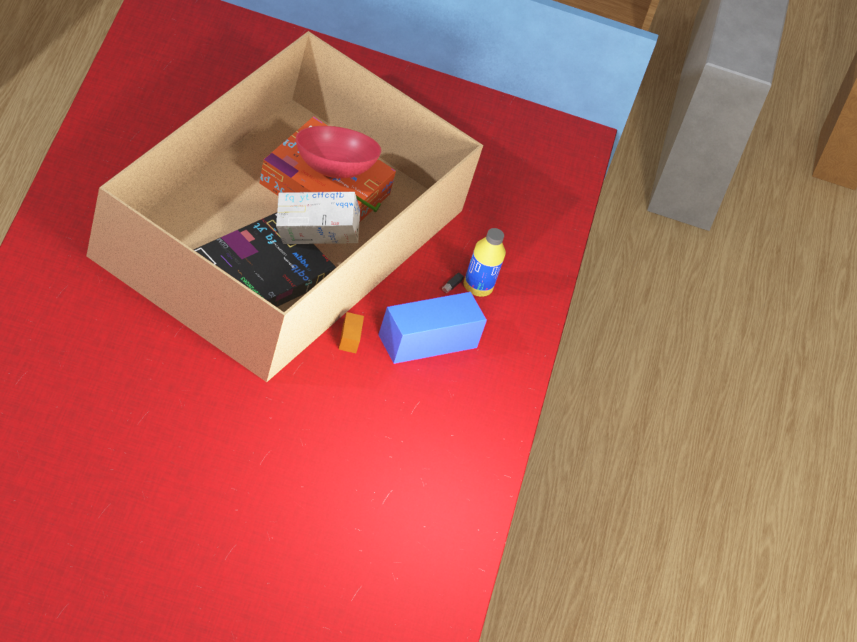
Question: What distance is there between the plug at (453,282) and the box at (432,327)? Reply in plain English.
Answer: approx 0.6 ft

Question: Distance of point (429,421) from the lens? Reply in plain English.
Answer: Roughly 15.1 ft.

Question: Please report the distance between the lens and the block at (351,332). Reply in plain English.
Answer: Around 15.2 ft.

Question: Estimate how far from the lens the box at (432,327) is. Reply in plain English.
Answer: Depth: 15.2 ft.

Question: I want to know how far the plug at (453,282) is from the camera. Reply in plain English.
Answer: Estimated at 15.8 ft.

